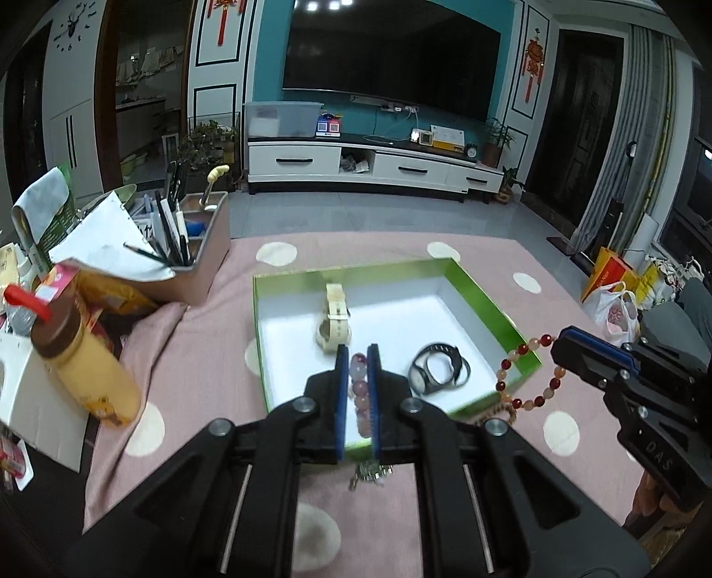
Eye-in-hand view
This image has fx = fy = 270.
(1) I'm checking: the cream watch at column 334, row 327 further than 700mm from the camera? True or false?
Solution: false
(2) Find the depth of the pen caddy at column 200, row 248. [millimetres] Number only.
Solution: 321
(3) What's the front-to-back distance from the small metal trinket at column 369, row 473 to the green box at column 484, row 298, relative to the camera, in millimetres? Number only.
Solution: 121
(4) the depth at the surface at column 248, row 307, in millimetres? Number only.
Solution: 354
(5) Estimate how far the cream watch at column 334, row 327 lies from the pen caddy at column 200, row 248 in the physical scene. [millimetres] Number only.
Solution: 210
